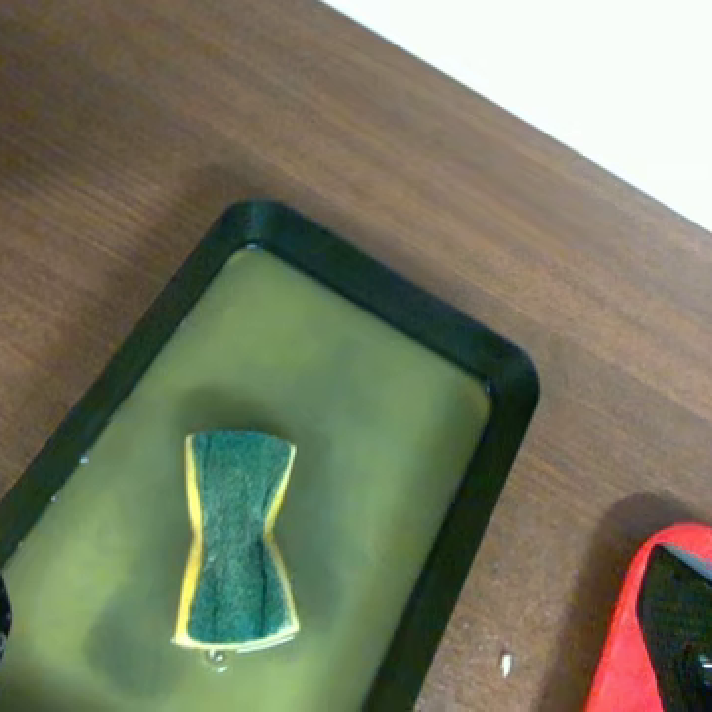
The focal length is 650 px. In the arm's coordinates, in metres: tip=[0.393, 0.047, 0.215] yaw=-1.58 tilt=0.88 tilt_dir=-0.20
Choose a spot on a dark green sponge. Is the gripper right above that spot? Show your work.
Dark green sponge: at (236, 614)
Going straight down, the gripper lands at: (219, 611)
Error right in the image ≈ 0.007 m
Error up in the image ≈ -0.001 m
Image right, in the arm's axes = (cos(yaw), sin(yaw)) = (cos(-1.58), sin(-1.58)) = (-0.009, -1.000)
Image up, in the arm's axes = (-sin(yaw), cos(yaw)) = (1.000, -0.009)
Move = error right × image right + error up × image up = 0.007 × (-0.009, -1.000) + (-0.001) × (1.000, -0.009) = (-0.001, -0.007) m
New position = tip + move = (0.393, 0.047) + (-0.001, -0.007) = (0.392, 0.040) m
Length of the move = √((-0.001)² + (-0.007)²) = 0.007 m
Lined up (within 0.02 m)? 0.007 < 0.02, so yes
